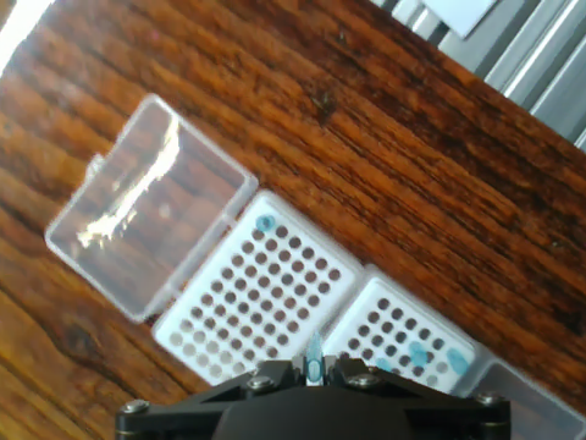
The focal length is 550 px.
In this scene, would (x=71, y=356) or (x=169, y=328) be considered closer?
(x=169, y=328)

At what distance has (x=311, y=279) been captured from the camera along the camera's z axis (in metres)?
0.344

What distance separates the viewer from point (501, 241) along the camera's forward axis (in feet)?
1.273

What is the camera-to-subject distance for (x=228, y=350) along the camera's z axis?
0.352 metres

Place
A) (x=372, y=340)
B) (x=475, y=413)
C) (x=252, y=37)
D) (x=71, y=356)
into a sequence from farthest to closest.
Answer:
1. (x=71, y=356)
2. (x=252, y=37)
3. (x=372, y=340)
4. (x=475, y=413)

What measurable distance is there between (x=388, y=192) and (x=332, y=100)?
77 millimetres

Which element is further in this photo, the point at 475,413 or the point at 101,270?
the point at 101,270

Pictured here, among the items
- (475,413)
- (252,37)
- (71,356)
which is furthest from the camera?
(71,356)

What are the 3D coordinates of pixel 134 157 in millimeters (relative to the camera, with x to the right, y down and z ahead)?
(-112, -45, 399)

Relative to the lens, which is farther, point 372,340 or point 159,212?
point 159,212

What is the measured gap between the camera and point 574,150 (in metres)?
0.379

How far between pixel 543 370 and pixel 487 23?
25.0cm

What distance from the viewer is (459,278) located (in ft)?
1.288

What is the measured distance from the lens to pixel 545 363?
1.288 feet

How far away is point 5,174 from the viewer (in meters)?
0.414

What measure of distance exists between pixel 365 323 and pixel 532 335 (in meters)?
0.138

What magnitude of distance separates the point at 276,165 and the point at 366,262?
0.096m

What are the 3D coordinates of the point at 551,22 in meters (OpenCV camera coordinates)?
(0.179, -0.137, 0.374)

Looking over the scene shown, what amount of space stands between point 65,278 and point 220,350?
5.60 inches

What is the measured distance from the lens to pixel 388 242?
0.395m

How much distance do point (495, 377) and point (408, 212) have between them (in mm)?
135

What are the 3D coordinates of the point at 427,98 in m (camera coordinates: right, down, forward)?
(0.095, -0.086, 0.384)

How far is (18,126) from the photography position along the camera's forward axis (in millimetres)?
410
